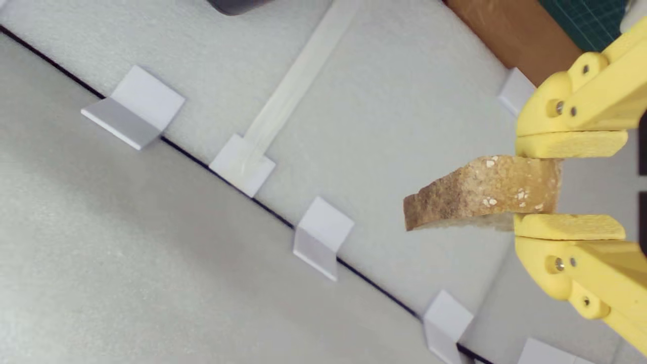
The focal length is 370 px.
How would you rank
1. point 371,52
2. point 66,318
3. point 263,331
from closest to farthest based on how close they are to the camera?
point 66,318 → point 263,331 → point 371,52

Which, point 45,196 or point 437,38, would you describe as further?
point 437,38

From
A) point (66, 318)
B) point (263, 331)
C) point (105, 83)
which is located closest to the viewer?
point (66, 318)

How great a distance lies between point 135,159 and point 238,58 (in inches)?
8.38

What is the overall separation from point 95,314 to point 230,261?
0.147 meters

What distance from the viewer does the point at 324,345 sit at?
17.35 inches

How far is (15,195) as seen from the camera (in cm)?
34.1

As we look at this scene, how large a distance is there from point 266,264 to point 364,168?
241mm

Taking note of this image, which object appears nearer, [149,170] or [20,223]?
[20,223]

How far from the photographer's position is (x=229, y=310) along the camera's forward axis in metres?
0.390

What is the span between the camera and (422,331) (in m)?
0.605

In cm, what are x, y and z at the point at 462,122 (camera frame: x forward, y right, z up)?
(67.0, 26.6, 12.6)

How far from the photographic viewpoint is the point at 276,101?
1.856 feet

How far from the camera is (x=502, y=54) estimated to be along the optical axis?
2.240 feet

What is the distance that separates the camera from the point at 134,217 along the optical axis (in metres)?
0.391

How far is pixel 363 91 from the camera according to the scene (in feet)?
2.004

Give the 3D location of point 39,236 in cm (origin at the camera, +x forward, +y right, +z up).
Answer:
(33.1, -24.1, -3.8)

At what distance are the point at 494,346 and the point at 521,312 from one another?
0.071 m

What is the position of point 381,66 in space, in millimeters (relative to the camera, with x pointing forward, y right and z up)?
(621, 114, 208)

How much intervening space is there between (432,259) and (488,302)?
125 millimetres

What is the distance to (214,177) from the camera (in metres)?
0.522

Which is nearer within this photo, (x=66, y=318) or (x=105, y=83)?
(x=66, y=318)

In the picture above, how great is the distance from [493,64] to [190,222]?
1.973ft
